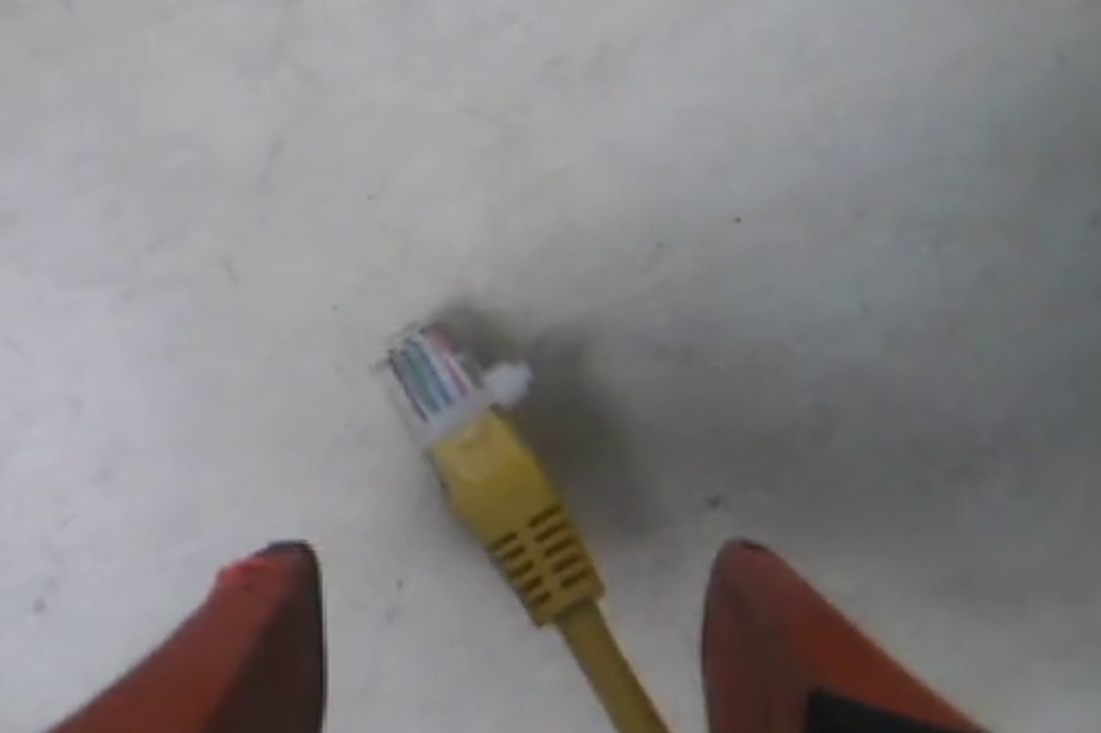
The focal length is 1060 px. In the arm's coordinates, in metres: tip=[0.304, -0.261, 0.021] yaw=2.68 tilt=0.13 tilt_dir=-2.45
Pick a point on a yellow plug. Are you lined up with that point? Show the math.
Yellow plug: pixel (502, 493)
Where the gripper would land: (520, 618)
Offset right in the image ≈ -0.003 m
Offset up in the image ≈ 0.014 m
Image right, in the arm's axes = (cos(yaw), sin(yaw)) = (cos(2.68), sin(2.68)) = (-0.895, 0.445)
Image up, in the arm's axes = (-sin(yaw), cos(yaw)) = (-0.445, -0.895)
Move = offset right × image right + offset up × image up = -0.003 × (-0.895, 0.445) + 0.014 × (-0.445, -0.895) = (-0.004, -0.014) m
Goal = tip + move = (0.304, -0.261) + (-0.004, -0.014) = (0.300, -0.275) m
Length of the move = √((-0.004)² + (-0.014)²) = 0.015 m
Lined up (within 0.02 m)? 0.015 < 0.02, so yes
